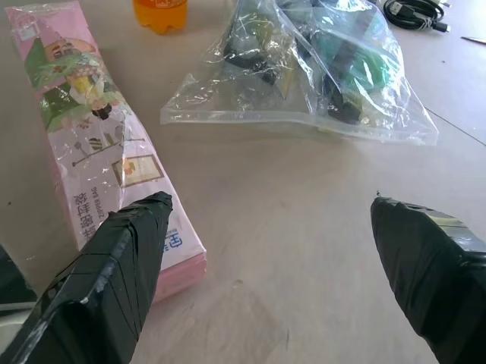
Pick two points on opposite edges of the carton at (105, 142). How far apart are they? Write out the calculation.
Actual span ~ 5.8 cm
Endpoints: (57, 167), (141, 125)
Span in the image = sqrt((141 - 57)**2 + (167 - 125)**2) = 94 px
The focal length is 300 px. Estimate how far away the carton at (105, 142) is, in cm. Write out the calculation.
Depth = focal length * actual span / span in the image = 300 * 5.8 / 94 = 18.5 cm
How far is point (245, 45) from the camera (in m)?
0.24
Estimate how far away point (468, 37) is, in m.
0.40
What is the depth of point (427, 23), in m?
0.40
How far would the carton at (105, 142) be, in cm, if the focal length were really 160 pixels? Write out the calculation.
Depth = focal length * actual span / span in the image = 160 * 5.8 / 94 = 9.9 cm
